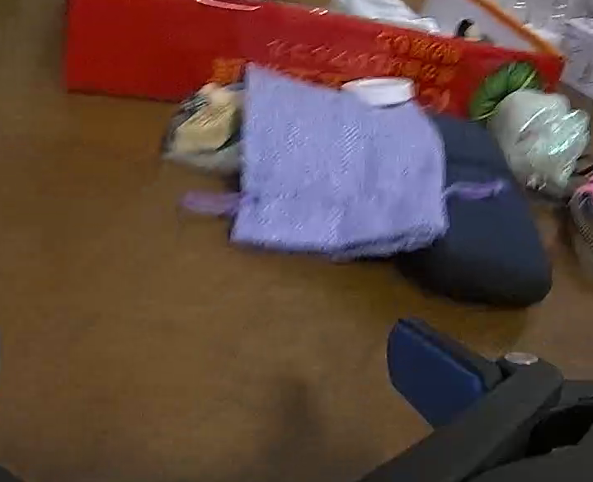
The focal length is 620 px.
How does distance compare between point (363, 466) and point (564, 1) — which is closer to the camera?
point (363, 466)

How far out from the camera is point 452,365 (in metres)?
0.115

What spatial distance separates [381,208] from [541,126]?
6.10 inches

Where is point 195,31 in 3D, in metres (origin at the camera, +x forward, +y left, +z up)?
(0.320, 0.054, 0.114)

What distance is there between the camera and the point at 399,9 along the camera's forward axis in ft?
1.578

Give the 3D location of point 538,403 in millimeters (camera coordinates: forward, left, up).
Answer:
(87, -37, -25)

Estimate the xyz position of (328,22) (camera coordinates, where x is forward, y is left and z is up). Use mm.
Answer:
(332, -20, 121)

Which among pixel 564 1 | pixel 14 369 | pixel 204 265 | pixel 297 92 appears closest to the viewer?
pixel 14 369

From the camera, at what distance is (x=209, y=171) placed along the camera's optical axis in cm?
30.0

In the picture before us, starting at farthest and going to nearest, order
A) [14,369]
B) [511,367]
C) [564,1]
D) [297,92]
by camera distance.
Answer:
[564,1] → [297,92] → [14,369] → [511,367]

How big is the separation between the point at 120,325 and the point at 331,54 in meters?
0.210

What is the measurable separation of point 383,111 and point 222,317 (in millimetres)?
143

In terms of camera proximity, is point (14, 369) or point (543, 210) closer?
point (14, 369)

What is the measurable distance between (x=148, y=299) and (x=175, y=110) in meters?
0.154

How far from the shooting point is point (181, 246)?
0.251 m

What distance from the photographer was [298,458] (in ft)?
0.605

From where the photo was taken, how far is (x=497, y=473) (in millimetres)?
69

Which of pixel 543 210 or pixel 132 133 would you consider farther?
pixel 543 210

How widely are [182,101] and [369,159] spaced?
131mm

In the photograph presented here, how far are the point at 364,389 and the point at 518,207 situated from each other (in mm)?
123

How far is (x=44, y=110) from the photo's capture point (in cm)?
31.2

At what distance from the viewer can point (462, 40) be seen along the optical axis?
0.354m

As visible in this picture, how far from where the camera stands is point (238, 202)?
0.270 metres
